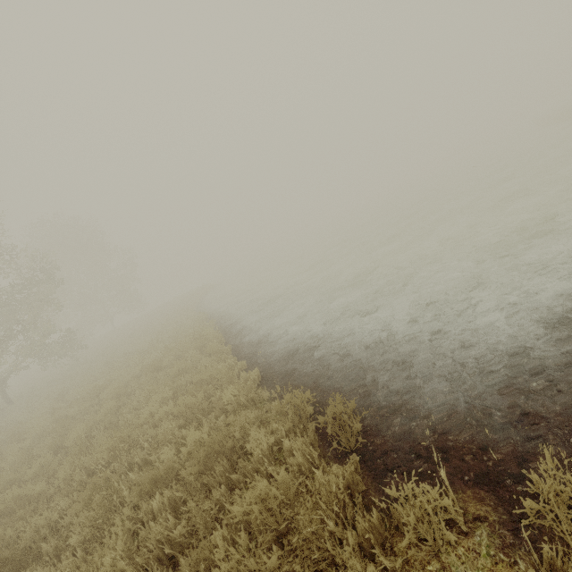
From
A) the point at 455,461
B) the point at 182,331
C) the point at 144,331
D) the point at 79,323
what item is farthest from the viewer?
the point at 79,323

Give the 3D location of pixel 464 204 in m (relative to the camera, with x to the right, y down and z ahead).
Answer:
(10.25, -4.70, 16.44)

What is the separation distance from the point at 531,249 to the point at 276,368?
6834mm

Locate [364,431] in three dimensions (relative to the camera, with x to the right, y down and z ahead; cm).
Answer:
(106, 196, 387)

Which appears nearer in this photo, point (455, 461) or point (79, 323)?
point (455, 461)

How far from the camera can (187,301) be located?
93.6 ft

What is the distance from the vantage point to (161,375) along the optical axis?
9336 mm

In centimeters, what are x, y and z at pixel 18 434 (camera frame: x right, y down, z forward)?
(-904, 502, 966)

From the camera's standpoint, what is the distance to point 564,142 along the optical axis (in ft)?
64.1

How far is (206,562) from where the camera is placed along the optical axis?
286 cm

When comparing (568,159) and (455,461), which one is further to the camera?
(568,159)

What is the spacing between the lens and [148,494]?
166 inches

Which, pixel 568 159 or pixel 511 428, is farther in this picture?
pixel 568 159

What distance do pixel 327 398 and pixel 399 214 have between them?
23.5 metres

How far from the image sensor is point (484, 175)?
22875mm

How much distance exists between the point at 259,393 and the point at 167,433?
182 centimetres

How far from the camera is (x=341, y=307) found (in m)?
8.97

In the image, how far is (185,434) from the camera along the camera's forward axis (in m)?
5.21

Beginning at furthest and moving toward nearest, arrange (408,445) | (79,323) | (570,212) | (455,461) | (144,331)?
(79,323), (144,331), (570,212), (408,445), (455,461)

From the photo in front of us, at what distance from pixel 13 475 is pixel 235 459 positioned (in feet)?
20.1

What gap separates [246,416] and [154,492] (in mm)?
1628

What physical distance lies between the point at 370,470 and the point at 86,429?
7.82m

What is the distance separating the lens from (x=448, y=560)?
2256 mm
